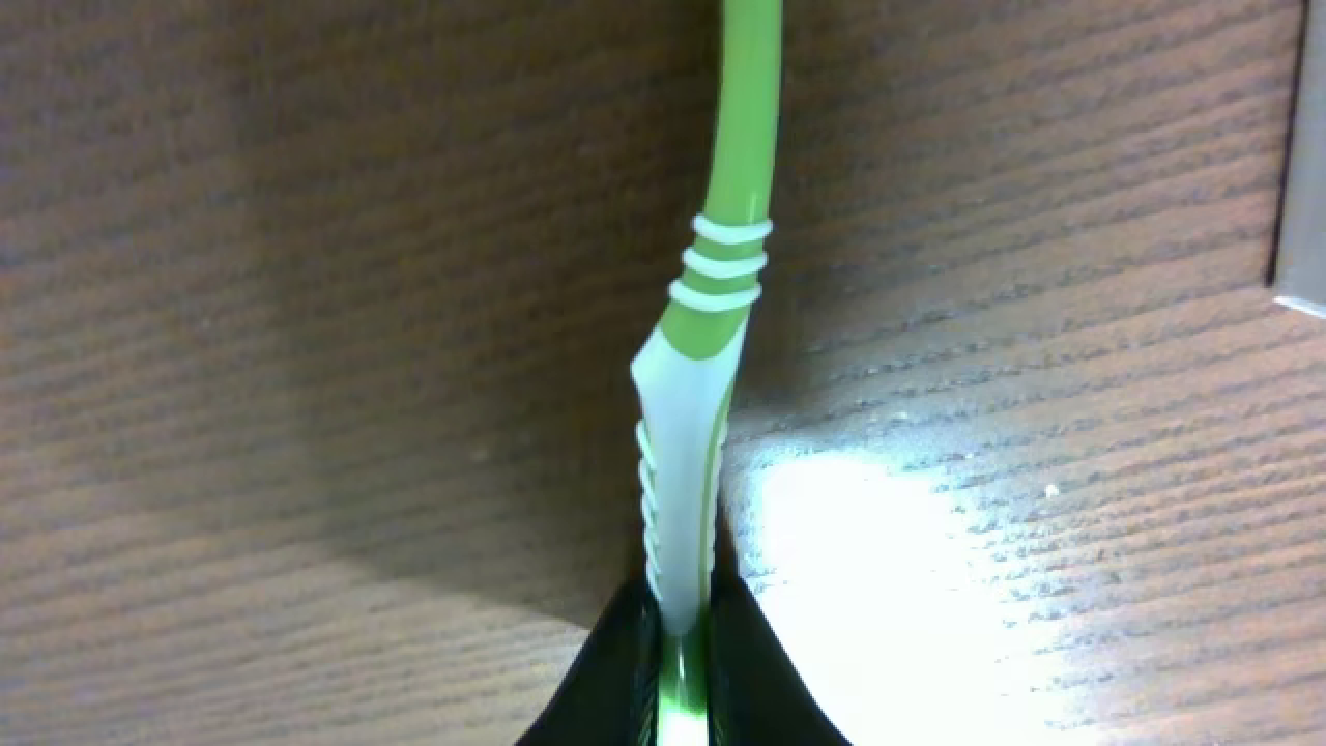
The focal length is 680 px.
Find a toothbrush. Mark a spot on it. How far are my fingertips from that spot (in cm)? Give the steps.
Where the fingertips would meet: at (661, 612), depth ≈ 9.5 cm
Toothbrush: at (684, 365), depth ≈ 7.5 cm
Ahead = object depth − fingertip depth = 7.5 − 9.5 = -2.0 cm
Right of the fingertips ≈ 0.3 cm
Down from the fingertips ≈ -3.5 cm
Straight-line distance = √(ahead² + right² + down²) = √((-2.0)² + 0.3² + (-3.5)²) = 4.0 cm
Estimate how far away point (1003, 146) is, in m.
0.072
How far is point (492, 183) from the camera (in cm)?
7.3
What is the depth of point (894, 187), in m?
0.073
